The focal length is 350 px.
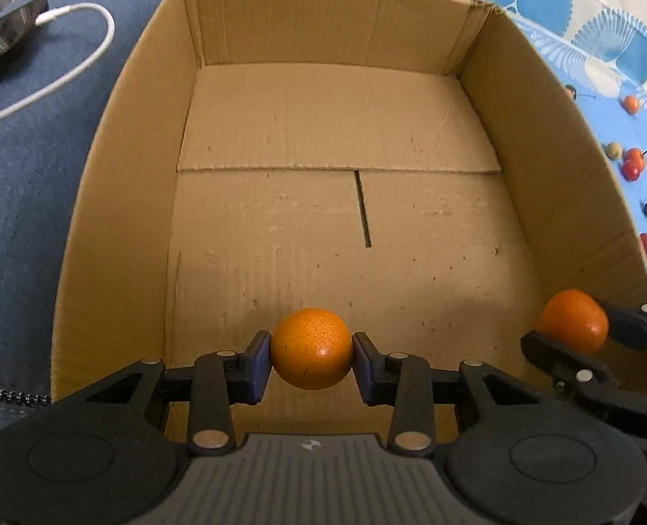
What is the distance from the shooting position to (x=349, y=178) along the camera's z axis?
0.819ft

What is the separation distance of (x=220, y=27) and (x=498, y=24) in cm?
25.0

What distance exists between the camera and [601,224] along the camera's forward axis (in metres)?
0.163

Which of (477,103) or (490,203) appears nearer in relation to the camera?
(490,203)

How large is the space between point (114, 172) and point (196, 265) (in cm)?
8.7

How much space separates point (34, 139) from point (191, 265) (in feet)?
0.419

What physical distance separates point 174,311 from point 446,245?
19.0 cm

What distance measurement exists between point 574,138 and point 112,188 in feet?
0.920

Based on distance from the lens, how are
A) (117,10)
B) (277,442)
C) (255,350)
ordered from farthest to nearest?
(117,10) > (255,350) > (277,442)

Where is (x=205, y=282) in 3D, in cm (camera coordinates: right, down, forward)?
(-7.4, 1.3, 20.7)

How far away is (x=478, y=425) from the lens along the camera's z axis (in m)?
0.062

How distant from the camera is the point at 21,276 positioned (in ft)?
0.389

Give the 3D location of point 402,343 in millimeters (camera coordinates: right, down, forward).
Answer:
(50, 51, 208)

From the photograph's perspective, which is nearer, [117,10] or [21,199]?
[21,199]

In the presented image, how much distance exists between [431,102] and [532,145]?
108 mm

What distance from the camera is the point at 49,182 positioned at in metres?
0.136

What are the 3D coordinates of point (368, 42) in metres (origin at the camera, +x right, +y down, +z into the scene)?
(0.043, -0.204, 0.270)

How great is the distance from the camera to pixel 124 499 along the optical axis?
0.126 ft

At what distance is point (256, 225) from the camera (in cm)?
22.7

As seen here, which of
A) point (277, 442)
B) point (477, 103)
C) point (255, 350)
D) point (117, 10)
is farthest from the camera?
point (477, 103)

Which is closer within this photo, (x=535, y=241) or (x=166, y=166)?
(x=166, y=166)

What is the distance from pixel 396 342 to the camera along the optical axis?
20.8 centimetres

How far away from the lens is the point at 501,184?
0.261 metres
